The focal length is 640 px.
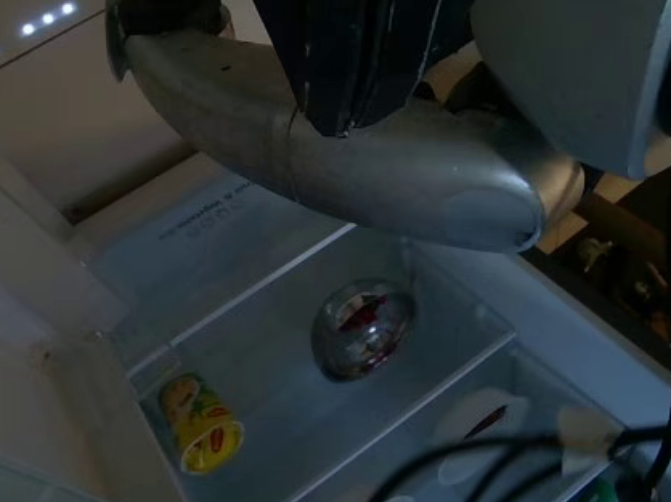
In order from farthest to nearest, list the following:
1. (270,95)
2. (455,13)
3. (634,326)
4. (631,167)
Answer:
(634,326), (270,95), (631,167), (455,13)

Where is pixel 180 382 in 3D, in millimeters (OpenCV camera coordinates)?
(-185, 156, 757)

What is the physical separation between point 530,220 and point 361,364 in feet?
1.960

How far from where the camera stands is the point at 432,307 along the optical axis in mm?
882

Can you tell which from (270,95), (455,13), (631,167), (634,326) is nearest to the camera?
(455,13)

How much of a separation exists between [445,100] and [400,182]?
5.6 cm

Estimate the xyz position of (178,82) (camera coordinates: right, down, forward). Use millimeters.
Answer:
(-108, -117, 428)

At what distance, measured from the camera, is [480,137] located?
32.9cm

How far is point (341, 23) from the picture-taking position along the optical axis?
0.079 metres

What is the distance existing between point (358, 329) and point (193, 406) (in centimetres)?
24.7

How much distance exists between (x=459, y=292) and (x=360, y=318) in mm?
133

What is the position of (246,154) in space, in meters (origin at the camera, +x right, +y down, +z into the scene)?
(-0.056, -0.061, 0.396)

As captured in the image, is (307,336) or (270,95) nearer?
(270,95)

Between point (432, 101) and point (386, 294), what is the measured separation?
52.6 centimetres

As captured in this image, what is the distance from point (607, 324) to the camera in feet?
2.157

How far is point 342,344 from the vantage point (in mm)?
867

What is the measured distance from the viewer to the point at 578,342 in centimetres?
69.2

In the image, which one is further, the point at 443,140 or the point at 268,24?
the point at 443,140

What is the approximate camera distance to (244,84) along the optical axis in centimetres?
40.0

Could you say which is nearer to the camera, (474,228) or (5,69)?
(474,228)

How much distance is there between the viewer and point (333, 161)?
35.9cm

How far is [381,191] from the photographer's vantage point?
353mm

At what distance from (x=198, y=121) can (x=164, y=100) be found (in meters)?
0.042
